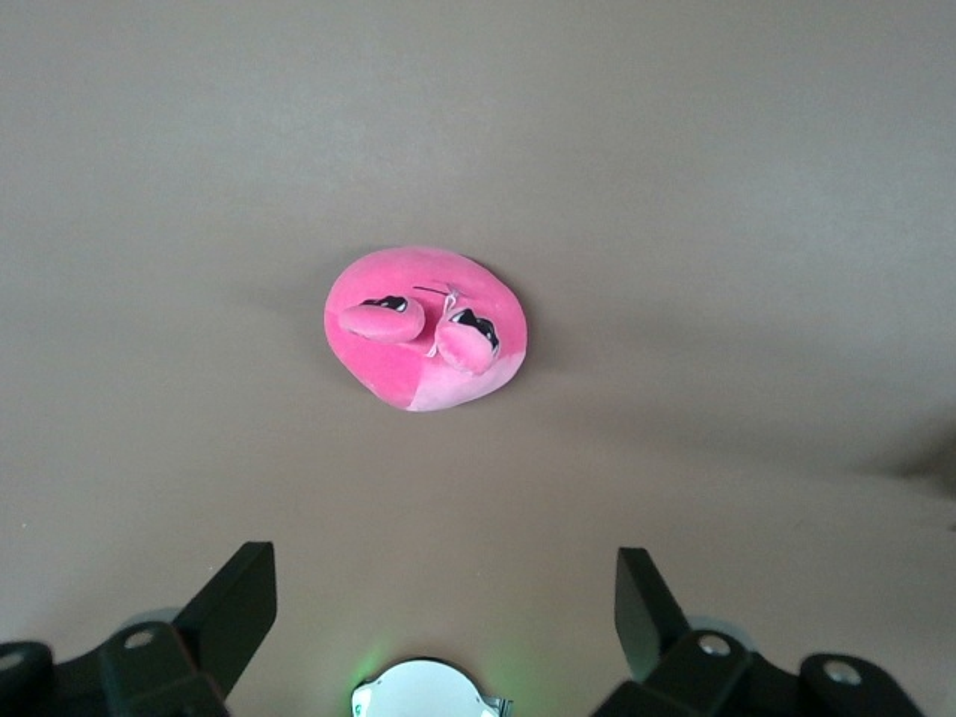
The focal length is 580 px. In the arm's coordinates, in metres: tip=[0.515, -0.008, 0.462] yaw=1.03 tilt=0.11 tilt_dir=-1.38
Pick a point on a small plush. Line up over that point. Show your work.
Small plush: at (426, 327)
Going straight down, the gripper lands at: (504, 369)
Offset right in the image ≈ -0.058 m
Offset up in the image ≈ 0.044 m
Image right, in the arm's axes = (cos(yaw), sin(yaw)) = (cos(1.03), sin(1.03)) = (0.515, 0.857)
Image up, in the arm's axes = (-sin(yaw), cos(yaw)) = (-0.857, 0.515)
Move = offset right × image right + offset up × image up = -0.058 × (0.515, 0.857) + 0.044 × (-0.857, 0.515) = (-0.068, -0.027) m
New position = tip + move = (0.515, -0.008) + (-0.068, -0.027) = (0.447, -0.035) m
Distance to move = √((-0.068)² + (-0.027)²) = 0.073 m
Lined up before moving (within 0.02 m)? 0.073 ≥ 0.02, so no
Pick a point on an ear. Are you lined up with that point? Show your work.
Ear: at (393, 320)
Going straight down, the gripper lands at: (504, 369)
Offset right in the image ≈ -0.074 m
Offset up in the image ≈ 0.053 m
Image right, in the arm's axes = (cos(yaw), sin(yaw)) = (cos(1.03), sin(1.03)) = (0.515, 0.857)
Image up, in the arm's axes = (-sin(yaw), cos(yaw)) = (-0.857, 0.515)
Move = offset right × image right + offset up × image up = -0.074 × (0.515, 0.857) + 0.053 × (-0.857, 0.515) = (-0.084, -0.036) m
New position = tip + move = (0.515, -0.008) + (-0.084, -0.036) = (0.431, -0.044) m
Distance to move = √((-0.084)² + (-0.036)²) = 0.091 m
Lined up (within 0.02 m)? 0.091 ≥ 0.02, so no
